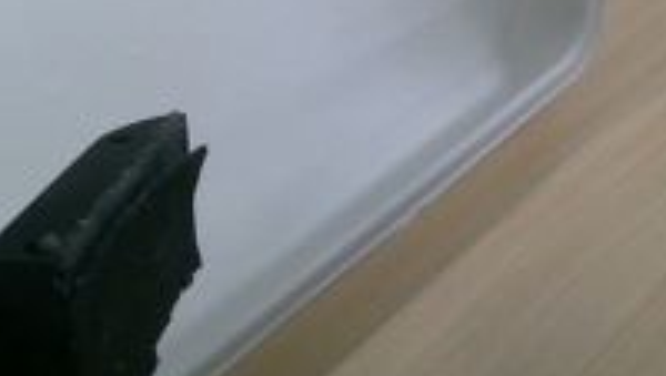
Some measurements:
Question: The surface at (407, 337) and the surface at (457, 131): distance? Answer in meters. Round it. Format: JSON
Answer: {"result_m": 0.06}

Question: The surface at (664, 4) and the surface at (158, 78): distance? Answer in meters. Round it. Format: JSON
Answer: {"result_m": 0.17}

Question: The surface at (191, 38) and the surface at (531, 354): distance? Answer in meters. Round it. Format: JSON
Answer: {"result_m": 0.14}

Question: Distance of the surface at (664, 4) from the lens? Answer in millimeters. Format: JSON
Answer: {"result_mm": 237}

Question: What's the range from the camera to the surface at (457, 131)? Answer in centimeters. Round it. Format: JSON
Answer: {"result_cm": 19}

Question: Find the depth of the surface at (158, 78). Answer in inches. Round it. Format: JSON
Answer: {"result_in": 9}

